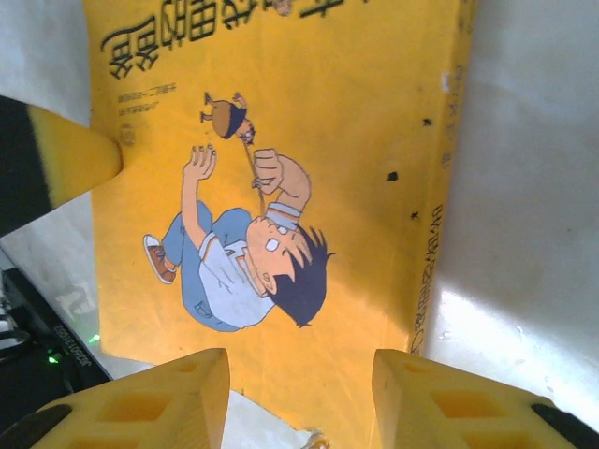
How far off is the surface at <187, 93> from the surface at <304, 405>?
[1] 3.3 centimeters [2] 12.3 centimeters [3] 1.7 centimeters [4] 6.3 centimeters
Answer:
2
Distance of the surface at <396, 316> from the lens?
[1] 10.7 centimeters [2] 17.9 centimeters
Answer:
1
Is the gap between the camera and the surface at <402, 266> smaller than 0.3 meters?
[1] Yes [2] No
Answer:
1
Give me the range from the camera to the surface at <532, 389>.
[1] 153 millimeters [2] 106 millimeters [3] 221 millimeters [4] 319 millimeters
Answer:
2
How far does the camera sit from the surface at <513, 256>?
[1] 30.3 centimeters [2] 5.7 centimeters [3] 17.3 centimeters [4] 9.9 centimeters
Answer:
4
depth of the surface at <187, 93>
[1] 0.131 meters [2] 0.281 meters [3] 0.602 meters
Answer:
1
